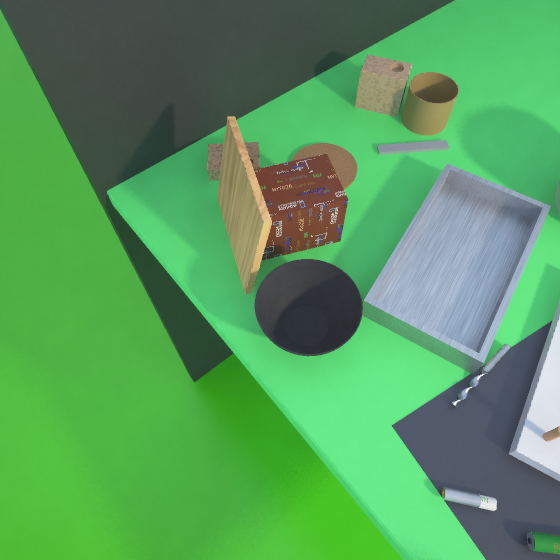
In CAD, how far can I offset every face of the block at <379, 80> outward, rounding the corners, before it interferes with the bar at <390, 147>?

about 6cm

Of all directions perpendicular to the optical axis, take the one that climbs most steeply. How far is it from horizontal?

about 30°

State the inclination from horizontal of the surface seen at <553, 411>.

about 0°

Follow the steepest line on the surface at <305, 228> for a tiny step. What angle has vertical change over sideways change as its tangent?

about 90°

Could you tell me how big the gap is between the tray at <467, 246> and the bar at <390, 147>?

about 5cm

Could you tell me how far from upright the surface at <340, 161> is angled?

about 90°

